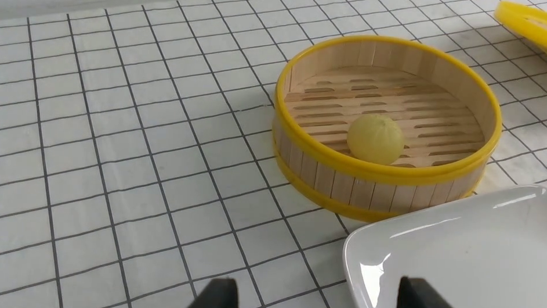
Q1. What distance is the surface at [17, 108] from the camera at? (Unit: millimetres) Reply in plain English.
A1. Approximately 583 millimeters.

Q2. So how far away from us is the surface at [174, 67] in this picture? (Unit: millimetres) Reply in plain English.
A2. Estimated at 654 millimeters.

Q3. Could you work out the distance between the surface at [207, 240] and the surface at [158, 204]? (Unit: millimetres) Reply in plain English.
A3. 64 millimeters or so.

Q4. Between the surface at [51, 112] and the surface at [17, 108], how far is it? (Unit: millimetres) Reply in plain English.
A4. They're about 37 millimeters apart.

Q5. Determine whether the surface at [509, 179] is located at a distance greater than 300 millimeters from the camera. (yes/no)
A5. Yes.

